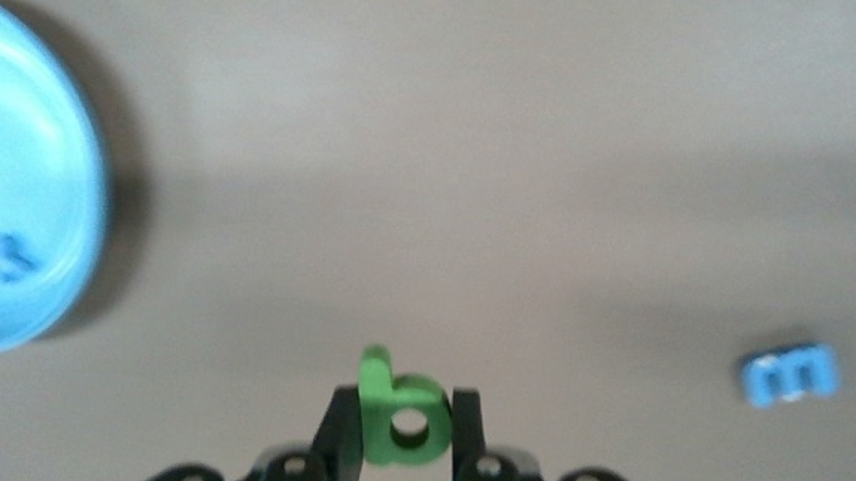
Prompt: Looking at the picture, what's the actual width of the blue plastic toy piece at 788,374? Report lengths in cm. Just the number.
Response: 2.6

